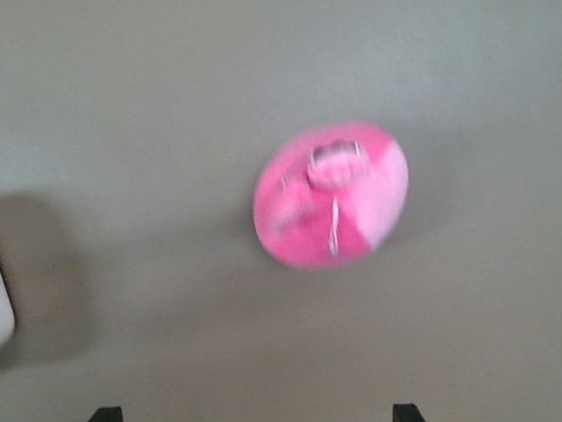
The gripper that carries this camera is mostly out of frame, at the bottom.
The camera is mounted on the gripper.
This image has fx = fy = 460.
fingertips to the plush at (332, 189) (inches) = 12
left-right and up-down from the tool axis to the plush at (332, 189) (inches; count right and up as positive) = 2, 3
